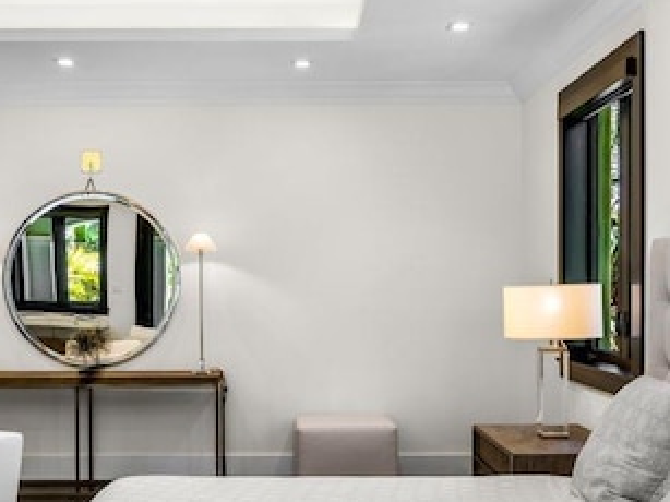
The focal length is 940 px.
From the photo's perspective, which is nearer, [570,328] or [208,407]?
[570,328]

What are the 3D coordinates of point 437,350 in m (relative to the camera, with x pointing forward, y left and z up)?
(5.85, -0.63, -0.62)

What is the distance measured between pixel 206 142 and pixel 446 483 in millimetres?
3250

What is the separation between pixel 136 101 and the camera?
228 inches

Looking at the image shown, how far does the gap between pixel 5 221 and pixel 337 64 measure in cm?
226

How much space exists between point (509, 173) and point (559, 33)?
1.33 m

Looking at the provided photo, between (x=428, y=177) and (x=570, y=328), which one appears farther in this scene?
(x=428, y=177)

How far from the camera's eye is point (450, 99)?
19.3 ft

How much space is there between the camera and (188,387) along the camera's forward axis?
5511 millimetres

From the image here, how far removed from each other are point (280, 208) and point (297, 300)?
58 cm

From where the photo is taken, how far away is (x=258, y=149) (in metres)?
5.84

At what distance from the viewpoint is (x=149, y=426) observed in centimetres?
575

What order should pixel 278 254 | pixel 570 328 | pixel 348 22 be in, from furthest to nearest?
pixel 278 254 > pixel 348 22 > pixel 570 328

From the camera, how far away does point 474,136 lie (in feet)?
19.4

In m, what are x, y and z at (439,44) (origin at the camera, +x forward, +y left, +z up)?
(4.94, -0.54, 1.06)

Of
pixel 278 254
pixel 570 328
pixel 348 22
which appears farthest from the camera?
pixel 278 254

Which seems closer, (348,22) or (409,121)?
(348,22)

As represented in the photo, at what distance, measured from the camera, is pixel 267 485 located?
10.1 ft

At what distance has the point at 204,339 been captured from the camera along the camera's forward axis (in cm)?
578

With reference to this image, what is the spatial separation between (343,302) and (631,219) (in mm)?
2382

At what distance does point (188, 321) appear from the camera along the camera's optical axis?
578 centimetres

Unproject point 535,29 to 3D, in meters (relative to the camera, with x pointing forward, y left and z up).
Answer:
(4.65, -0.97, 1.07)

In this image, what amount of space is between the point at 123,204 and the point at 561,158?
2.62 m
